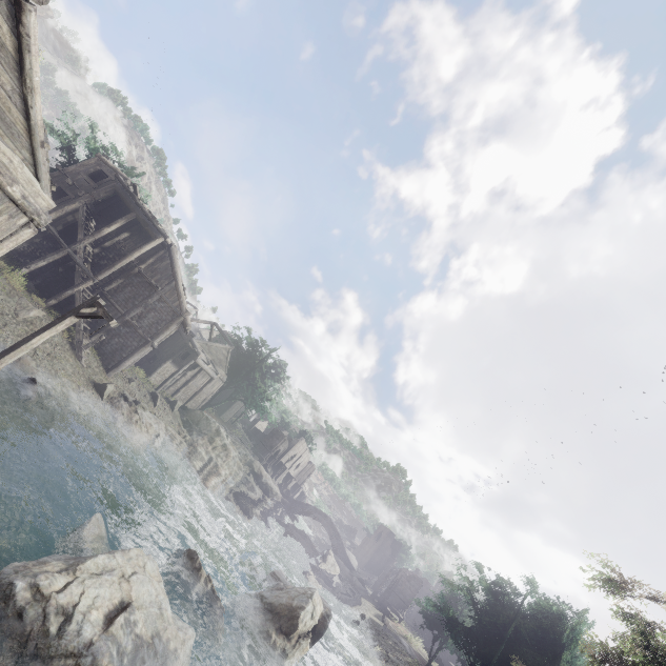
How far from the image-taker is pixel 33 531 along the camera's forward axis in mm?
10283

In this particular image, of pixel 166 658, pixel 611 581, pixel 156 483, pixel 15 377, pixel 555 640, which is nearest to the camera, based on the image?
pixel 166 658

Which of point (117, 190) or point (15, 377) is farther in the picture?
point (117, 190)

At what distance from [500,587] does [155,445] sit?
30093mm

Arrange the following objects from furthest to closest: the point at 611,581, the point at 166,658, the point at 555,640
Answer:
the point at 555,640 > the point at 611,581 > the point at 166,658

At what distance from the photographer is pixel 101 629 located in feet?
24.7

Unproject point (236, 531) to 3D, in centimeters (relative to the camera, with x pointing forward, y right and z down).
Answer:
(2718, -790, 1611)

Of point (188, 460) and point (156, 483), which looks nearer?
point (156, 483)

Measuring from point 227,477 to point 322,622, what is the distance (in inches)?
775

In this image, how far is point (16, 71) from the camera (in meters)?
8.25

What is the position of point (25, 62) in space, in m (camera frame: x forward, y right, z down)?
(8.17, -7.51, -6.59)

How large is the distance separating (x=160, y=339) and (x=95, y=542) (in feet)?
59.6

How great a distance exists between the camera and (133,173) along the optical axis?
29684mm

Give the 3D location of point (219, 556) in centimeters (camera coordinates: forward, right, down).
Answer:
(2049, -699, 1363)

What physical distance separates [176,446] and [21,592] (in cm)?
2331

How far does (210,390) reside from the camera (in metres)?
40.7

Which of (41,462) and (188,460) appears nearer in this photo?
(41,462)

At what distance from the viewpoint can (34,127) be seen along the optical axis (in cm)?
904

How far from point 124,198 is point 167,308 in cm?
808

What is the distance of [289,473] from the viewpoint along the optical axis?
7662 centimetres

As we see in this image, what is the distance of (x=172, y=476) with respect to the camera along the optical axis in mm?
24041

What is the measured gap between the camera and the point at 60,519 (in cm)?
1169

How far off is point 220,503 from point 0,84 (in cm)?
3116
